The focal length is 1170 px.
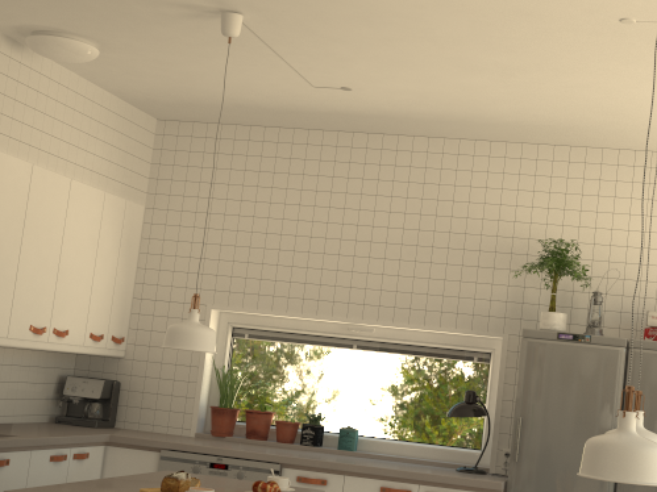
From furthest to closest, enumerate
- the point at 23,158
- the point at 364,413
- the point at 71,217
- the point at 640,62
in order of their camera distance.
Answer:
1. the point at 364,413
2. the point at 71,217
3. the point at 23,158
4. the point at 640,62

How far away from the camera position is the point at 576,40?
4.82 meters

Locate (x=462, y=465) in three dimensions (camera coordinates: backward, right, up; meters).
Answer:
(-6.77, 0.78, -1.28)

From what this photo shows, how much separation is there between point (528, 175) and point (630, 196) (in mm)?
615

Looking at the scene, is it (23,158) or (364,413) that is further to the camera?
(364,413)

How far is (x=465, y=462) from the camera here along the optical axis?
6919mm

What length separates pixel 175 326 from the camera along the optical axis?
489 centimetres

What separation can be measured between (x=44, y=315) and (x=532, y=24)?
325cm

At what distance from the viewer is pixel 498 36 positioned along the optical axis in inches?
193

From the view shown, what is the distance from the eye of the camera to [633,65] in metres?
5.06

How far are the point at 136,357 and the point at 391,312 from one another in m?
1.66

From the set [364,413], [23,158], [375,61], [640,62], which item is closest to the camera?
[640,62]

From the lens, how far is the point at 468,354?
23.1ft

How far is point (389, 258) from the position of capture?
23.2ft

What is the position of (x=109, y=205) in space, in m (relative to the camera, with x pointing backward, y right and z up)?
(-7.12, -1.29, 0.24)

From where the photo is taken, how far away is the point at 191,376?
7.33 meters

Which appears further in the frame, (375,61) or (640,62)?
(375,61)

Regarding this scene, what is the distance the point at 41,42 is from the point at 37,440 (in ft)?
6.49

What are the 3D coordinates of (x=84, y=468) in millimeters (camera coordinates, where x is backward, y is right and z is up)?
(-6618, -1336, -1234)

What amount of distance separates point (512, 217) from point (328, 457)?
1.77m

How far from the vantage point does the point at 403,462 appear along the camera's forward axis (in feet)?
22.6

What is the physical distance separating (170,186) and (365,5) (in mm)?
3079
